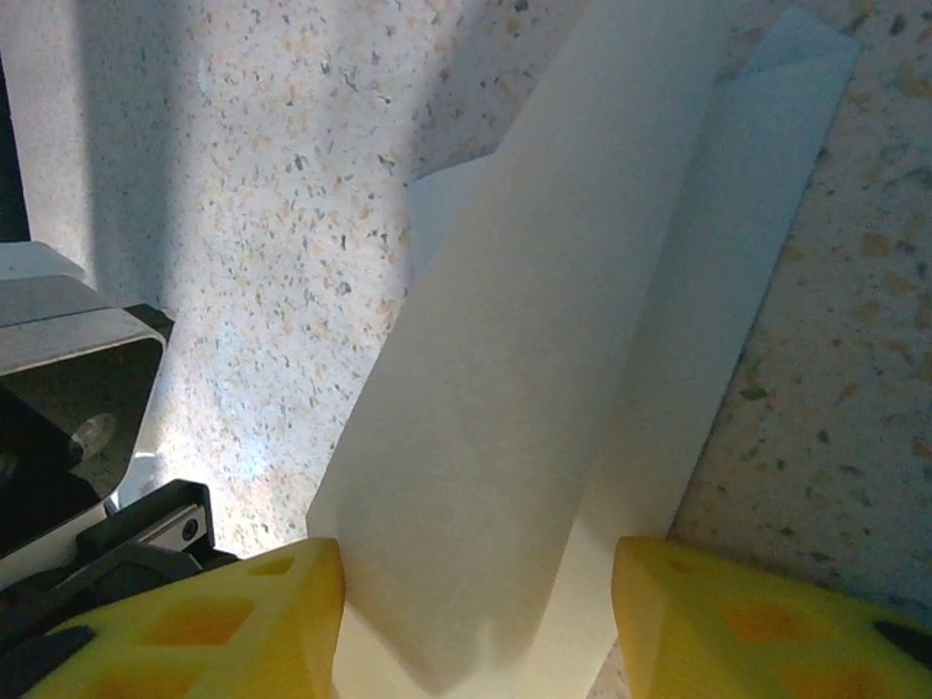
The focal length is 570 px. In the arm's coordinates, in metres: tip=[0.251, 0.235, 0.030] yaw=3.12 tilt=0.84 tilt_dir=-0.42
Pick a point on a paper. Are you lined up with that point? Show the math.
Paper: pixel (452, 491)
Spot straight below the gripper: (481, 564)
Offset right in the image ≈ -0.005 m
Offset up in the image ≈ 0.012 m
Image right, in the arm's axes = (cos(yaw), sin(yaw)) = (cos(3.12), sin(3.12)) = (-1.000, 0.022)
Image up, in the arm's axes = (-sin(yaw), cos(yaw)) = (-0.022, -1.000)
Move = offset right · image right + offset up · image up = -0.005 · (-1.000, 0.022) + 0.012 · (-0.022, -1.000) = (0.005, -0.012) m
Goal = tip + move = (0.251, 0.235) + (0.005, -0.012) = (0.256, 0.223) m
Length of the move = √(0.005² + (-0.012)²) = 0.013 m
Lined up (within 0.02 m)? 0.013 < 0.02, so yes
